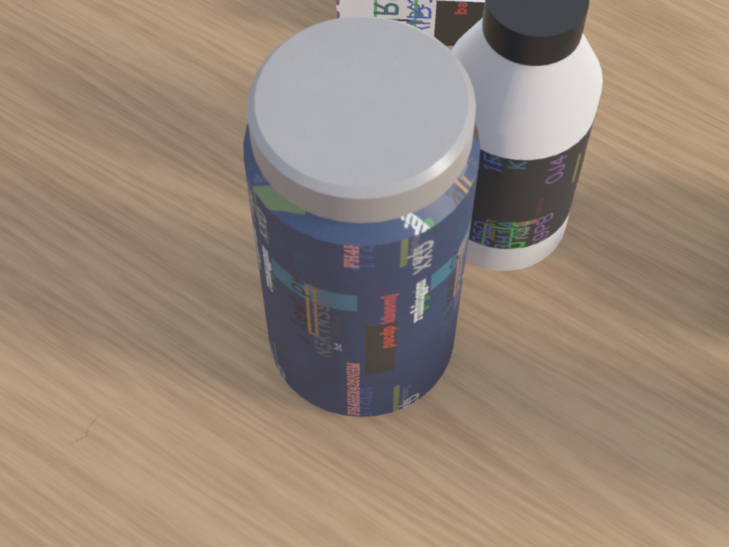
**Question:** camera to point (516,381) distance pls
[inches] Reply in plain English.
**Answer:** Maybe 16.9 inches.

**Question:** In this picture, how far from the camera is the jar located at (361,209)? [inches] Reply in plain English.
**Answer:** 12.3 inches from the camera.

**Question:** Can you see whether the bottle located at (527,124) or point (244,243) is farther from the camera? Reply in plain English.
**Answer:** The more distant is point (244,243).

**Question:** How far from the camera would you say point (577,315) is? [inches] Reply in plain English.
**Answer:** The depth is 17.4 inches.

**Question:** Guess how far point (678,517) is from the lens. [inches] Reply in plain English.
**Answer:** Close to 15.9 inches.

